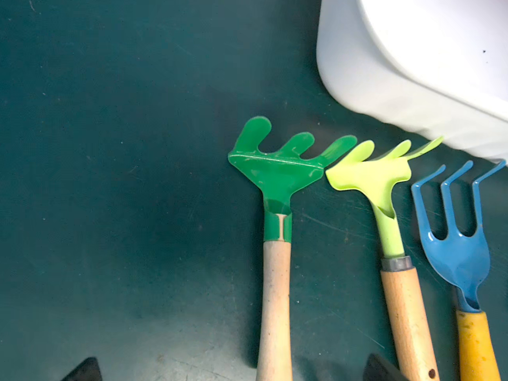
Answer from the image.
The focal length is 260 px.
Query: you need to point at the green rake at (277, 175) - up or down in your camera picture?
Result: Up.
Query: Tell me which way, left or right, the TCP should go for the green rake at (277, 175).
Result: Right.
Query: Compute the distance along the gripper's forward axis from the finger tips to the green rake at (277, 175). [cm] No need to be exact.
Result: Approx. 11 centimetres.
